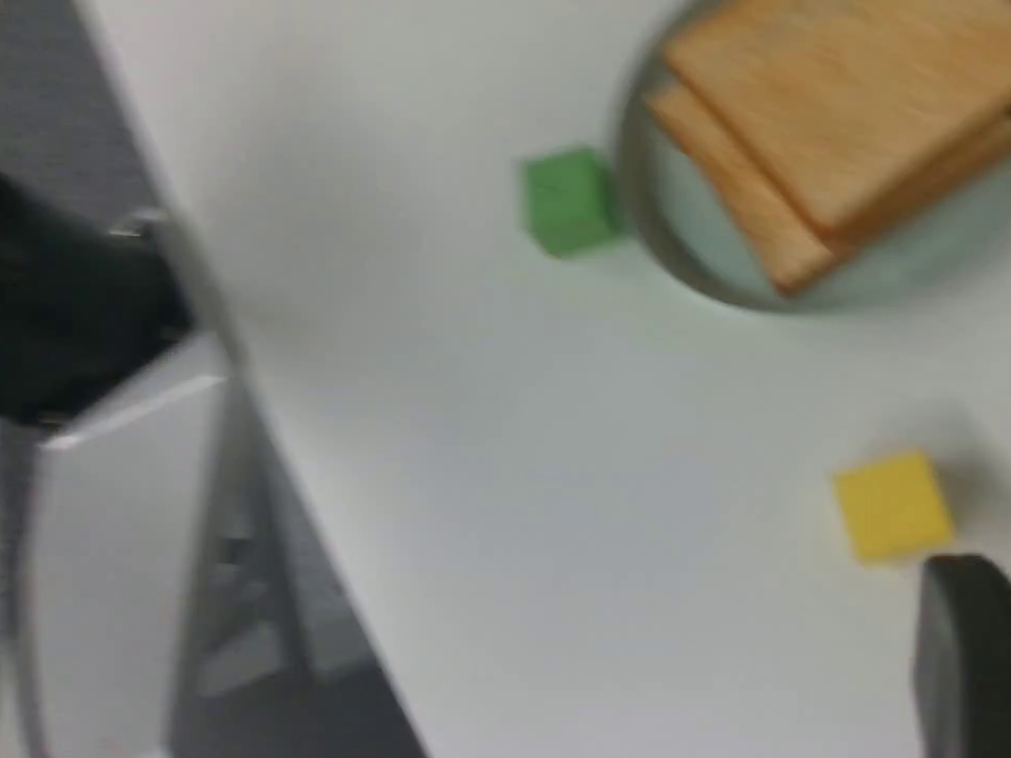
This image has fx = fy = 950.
Q: Which horizontal direction does the green cube located at x=570, y=206 take toward the yellow cube located at x=897, y=519 in this image, right or left?
A: right
Q: Is the green cube located at x=570, y=206 too wide to be grasped by fingers that can open only to 2 centimetres?
A: yes
Q: As seen in the frame, should the yellow cube located at x=897, y=519 be carried up or down to reach the green cube located at x=570, y=206?
A: up
Q: Is the yellow cube located at x=897, y=519 under 2.3 centimetres wide?
A: no
